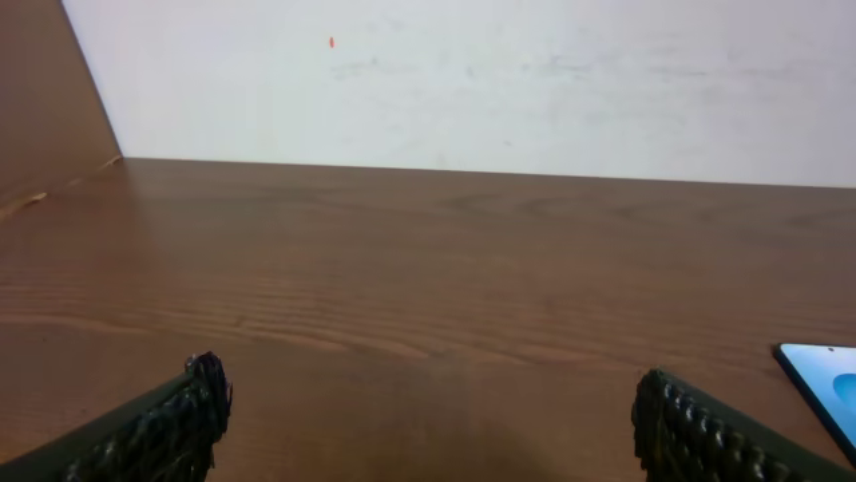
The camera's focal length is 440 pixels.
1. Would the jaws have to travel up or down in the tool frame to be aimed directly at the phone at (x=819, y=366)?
Down.
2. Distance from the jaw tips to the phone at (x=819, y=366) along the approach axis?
Approximately 16.5 centimeters.
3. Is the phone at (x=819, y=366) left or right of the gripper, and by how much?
27.6 centimeters right.
